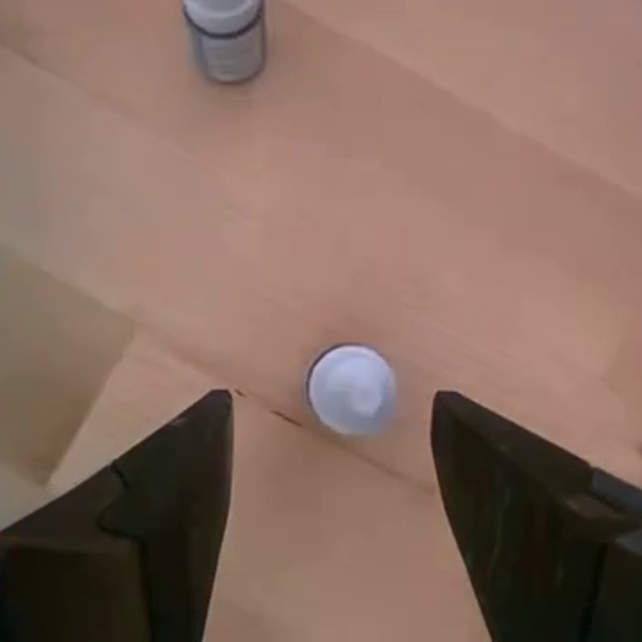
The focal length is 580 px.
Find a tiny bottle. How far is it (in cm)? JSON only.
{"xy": [226, 49], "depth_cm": 13.6}
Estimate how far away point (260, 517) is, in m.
0.147
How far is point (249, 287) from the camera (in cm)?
15.2
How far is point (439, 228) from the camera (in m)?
0.153
